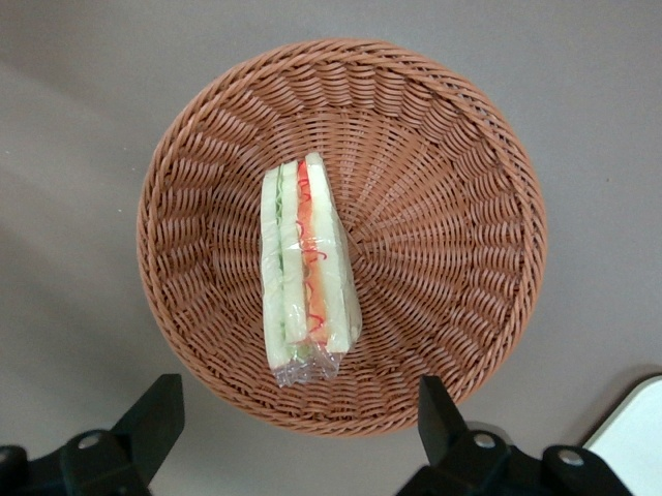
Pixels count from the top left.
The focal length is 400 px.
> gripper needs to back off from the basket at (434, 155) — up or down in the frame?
down
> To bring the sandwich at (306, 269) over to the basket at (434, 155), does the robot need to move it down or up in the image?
up
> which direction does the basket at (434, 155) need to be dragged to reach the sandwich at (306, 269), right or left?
left
